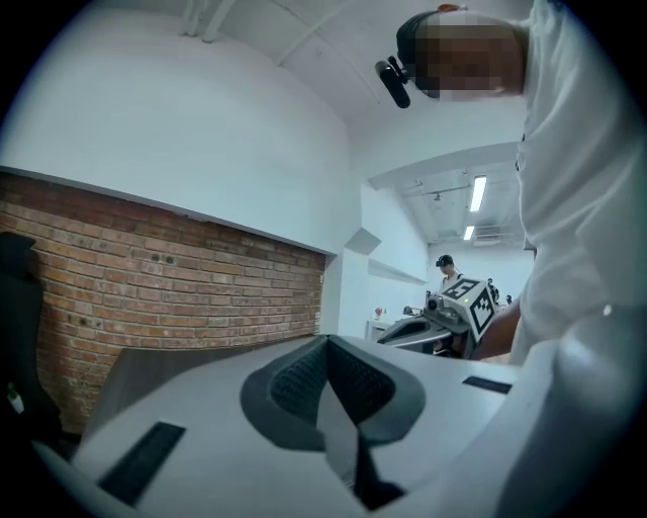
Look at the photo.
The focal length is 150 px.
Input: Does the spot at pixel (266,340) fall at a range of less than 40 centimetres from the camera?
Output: no
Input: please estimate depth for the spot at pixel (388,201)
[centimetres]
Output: about 219.6 centimetres
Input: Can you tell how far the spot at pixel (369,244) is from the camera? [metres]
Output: about 1.322 metres
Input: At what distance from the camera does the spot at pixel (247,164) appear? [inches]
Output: about 27.9 inches
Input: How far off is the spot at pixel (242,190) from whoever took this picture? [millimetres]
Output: about 697 millimetres
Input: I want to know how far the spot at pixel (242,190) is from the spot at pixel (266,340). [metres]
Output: about 0.907 metres
